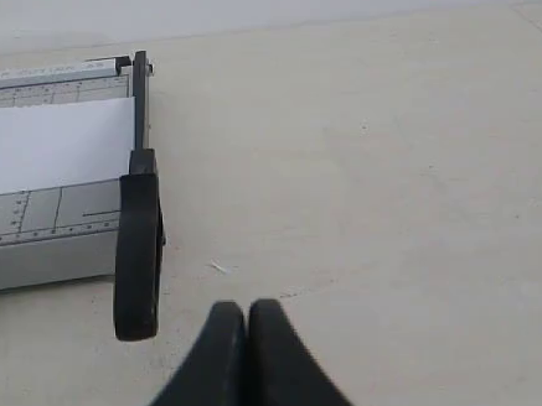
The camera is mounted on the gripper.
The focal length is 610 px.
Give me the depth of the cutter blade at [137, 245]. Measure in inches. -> About 11.8 in.
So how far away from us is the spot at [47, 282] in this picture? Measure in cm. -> The spot at [47, 282] sits about 37.4 cm away.
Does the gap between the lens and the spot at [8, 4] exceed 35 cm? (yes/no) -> yes
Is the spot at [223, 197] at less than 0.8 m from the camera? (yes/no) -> yes
